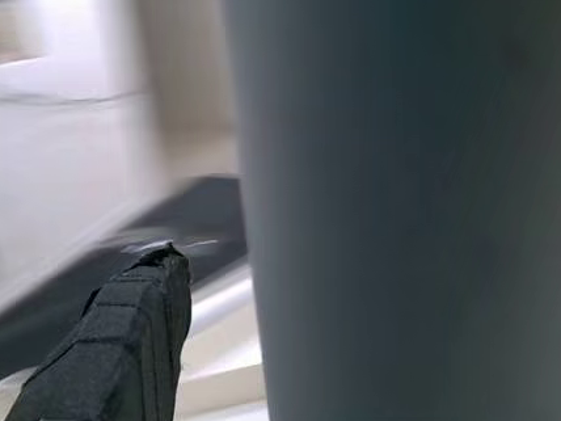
From the lens, pixel 174,286 is about 9.1 centimeters away.
From pixel 28,392 to pixel 102,298 it is 1.9 centimeters.
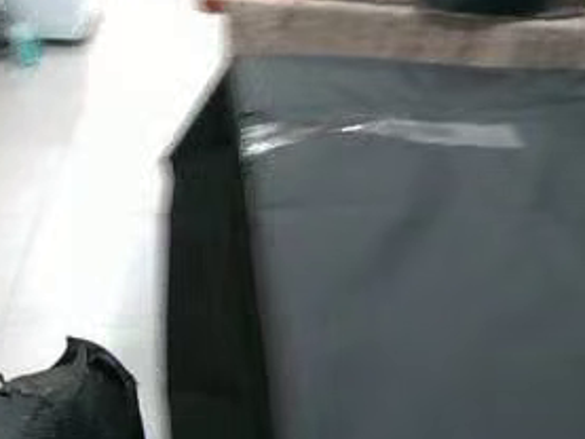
From the lens, pixel 482,228 is about 42.8 centimeters away.
From pixel 343,199 to pixel 45,385 it is 36.9 centimeters.
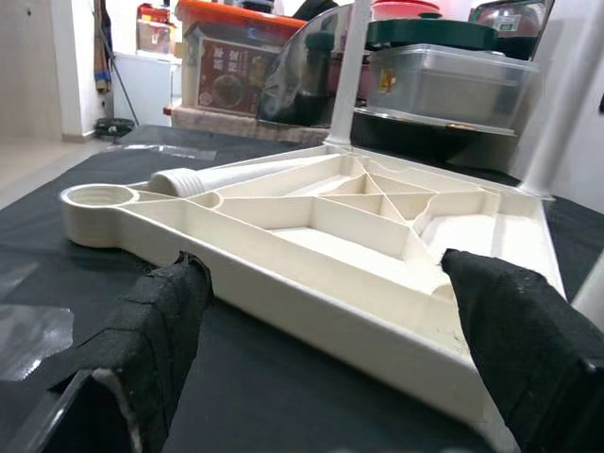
From the lens, pixel 259,52 is about 108.4 centimeters away.
From pixel 153,406 to pixel 55,222 it is 30.7 centimeters.
